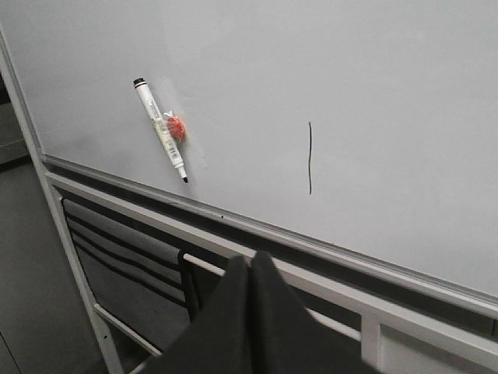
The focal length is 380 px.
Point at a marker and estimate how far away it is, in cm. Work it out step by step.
Pixel: (159, 125)
Endpoints: (137, 78), (187, 180)
Span in the image = sqrt((187 - 137)**2 + (180 - 78)**2) = 114 px
Real span ~ 13.5 cm
Distance from the camera = focal length * real span / span in the image = 380 * 13.5 / 114 = 45.0 cm
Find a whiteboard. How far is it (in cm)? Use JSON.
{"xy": [391, 79], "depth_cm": 28.7}
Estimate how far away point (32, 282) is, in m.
0.978
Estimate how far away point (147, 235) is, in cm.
64.4
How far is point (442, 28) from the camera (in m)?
0.254
